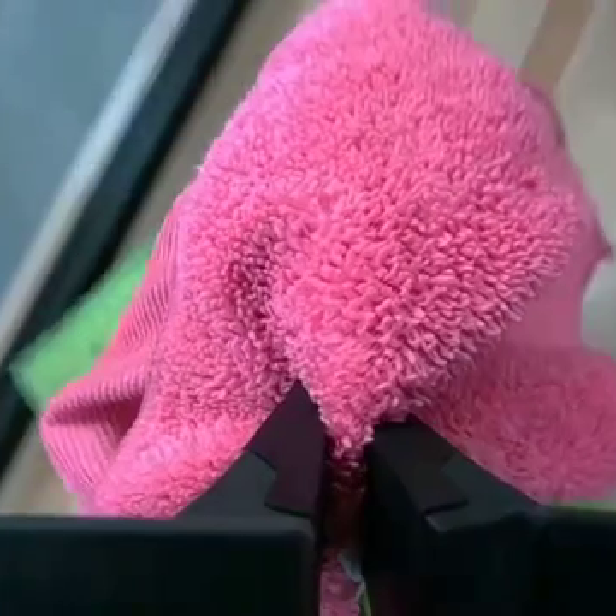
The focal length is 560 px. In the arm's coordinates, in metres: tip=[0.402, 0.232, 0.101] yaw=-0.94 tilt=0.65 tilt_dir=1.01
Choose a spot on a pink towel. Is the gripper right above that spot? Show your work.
Pink towel: at (382, 247)
Spot straight below the gripper: (389, 428)
Error right in the picture ≈ 0.013 m
Error up in the picture ≈ 0.023 m
Picture right, in the arm's axes = (cos(yaw), sin(yaw)) = (cos(-0.94), sin(-0.94)) = (0.590, -0.808)
Picture up, in the arm's axes = (-sin(yaw), cos(yaw)) = (0.808, 0.590)
Move = error right × picture right + error up × picture up = 0.013 × (0.590, -0.808) + 0.023 × (0.808, 0.590) = (0.026, 0.003) m
Target = tip + move = (0.402, 0.232) + (0.026, 0.003) = (0.428, 0.235) m
Length of the move = √(0.026² + 0.003²) = 0.026 m
Lined up (within 0.02 m)? 0.026 ≥ 0.02, so no
